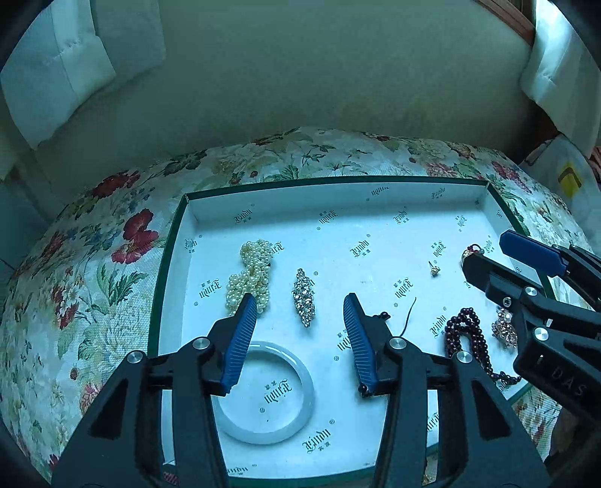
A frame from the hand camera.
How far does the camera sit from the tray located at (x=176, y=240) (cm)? The depth is 16 cm.
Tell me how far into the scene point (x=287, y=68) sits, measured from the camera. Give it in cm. 29 cm, roughly.
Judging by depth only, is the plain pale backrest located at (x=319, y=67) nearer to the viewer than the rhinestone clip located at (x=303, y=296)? no
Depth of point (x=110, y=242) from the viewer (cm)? Close to 22 cm.
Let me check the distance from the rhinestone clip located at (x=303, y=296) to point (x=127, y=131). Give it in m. My estimate is 0.40 m.
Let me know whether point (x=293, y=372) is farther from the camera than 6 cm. yes
